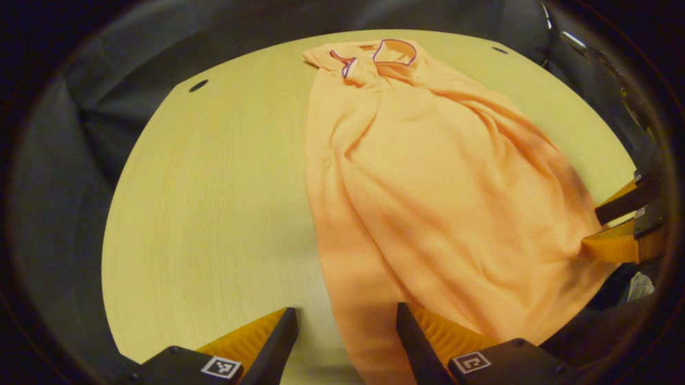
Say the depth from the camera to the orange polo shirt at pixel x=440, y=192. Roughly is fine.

Around 17 cm.

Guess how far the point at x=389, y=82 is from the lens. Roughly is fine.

Around 27 cm.

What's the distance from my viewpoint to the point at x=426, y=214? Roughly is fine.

Around 16 cm.

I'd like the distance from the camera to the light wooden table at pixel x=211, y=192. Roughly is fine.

Around 21 cm.

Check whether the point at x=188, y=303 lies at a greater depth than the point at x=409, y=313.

Yes.

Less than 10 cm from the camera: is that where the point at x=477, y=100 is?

No.

